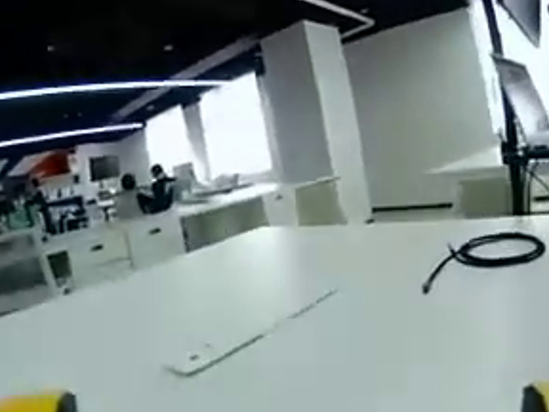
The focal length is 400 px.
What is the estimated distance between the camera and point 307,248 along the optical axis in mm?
904

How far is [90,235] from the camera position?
2.26m

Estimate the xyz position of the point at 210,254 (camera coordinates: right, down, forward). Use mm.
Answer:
(-173, 130, 1070)

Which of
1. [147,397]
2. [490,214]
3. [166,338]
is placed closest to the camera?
[147,397]

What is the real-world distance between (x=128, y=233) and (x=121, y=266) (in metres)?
0.23

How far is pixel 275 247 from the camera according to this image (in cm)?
101.1

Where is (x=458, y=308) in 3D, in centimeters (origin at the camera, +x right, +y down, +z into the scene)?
(22.0, 12.3, 43.6)

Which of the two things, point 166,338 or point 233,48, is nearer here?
point 166,338

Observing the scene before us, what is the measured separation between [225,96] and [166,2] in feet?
8.65

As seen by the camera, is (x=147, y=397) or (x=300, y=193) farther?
(x=300, y=193)

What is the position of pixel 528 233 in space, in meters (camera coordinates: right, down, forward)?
(0.470, 0.051, 0.636)

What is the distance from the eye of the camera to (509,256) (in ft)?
1.83

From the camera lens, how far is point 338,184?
4841 mm

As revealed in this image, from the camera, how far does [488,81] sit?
4.34 meters

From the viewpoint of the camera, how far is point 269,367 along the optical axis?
0.40 metres

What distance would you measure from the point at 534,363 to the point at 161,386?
0.38 metres

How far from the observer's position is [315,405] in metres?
0.32

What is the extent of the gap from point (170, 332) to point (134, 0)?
3.70m

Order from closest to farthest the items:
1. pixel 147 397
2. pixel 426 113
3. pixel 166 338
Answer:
pixel 147 397 → pixel 166 338 → pixel 426 113

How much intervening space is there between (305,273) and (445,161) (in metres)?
4.79

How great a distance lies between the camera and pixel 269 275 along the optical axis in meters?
0.76

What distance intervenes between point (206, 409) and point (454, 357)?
240 millimetres

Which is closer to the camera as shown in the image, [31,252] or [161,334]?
[161,334]
